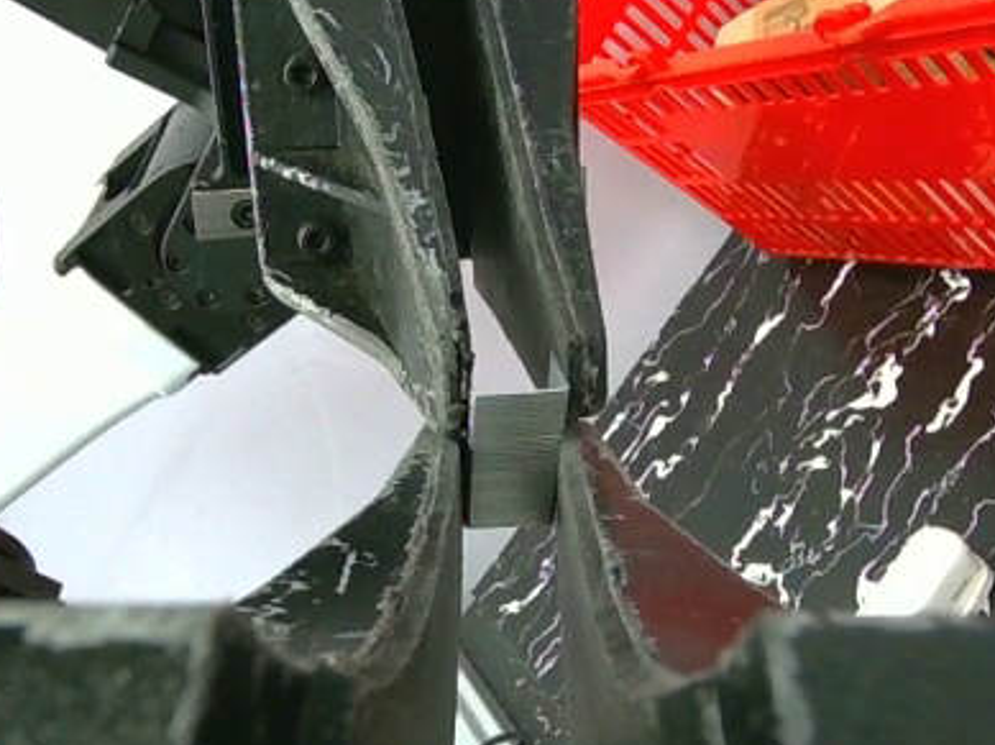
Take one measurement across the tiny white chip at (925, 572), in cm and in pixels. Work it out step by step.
Physical span ~ 5.1 cm
Endpoints: (886, 572), (991, 572)
Span in the image = 991 - 886 = 105 px
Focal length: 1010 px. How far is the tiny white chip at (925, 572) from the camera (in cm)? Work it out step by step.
Distance = focal length * physical span / span in the image = 1010 * 5.1 / 105 = 49.1 cm
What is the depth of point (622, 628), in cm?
7.6
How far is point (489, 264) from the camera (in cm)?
16.9
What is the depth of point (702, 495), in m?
0.685
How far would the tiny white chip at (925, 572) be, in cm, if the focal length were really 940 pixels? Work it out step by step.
Distance = focal length * physical span / span in the image = 940 * 5.1 / 105 = 45.7 cm
